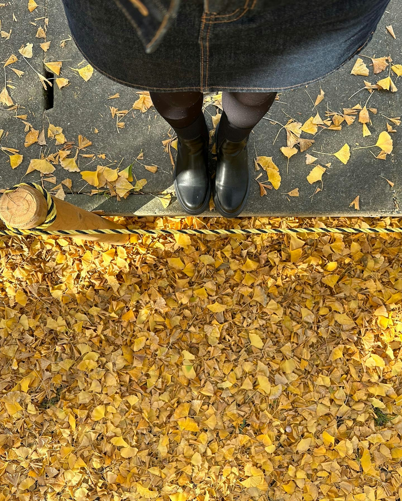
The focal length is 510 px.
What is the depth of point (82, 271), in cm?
152.0
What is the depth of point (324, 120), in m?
1.525
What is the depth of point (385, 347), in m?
1.473
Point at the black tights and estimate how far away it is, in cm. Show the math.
Pixel: (231, 106)
Opposite edges: (155, 107), (269, 107)
Span in the image = 269 - 155 = 114 px
Real span ~ 24.1 cm
Depth = focal length * real span / span in the image = 510 * 24.1 / 114 = 107.8 cm
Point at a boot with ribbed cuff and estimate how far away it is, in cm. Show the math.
Pixel: (231, 168)
Opposite edges: (224, 112), (230, 216)
Span in the image = sqrt((230 - 224)**2 + (216 - 112)**2) = 104 px
Real span ~ 28.6 cm
Depth = focal length * real span / span in the image = 510 * 28.6 / 104 = 140.2 cm
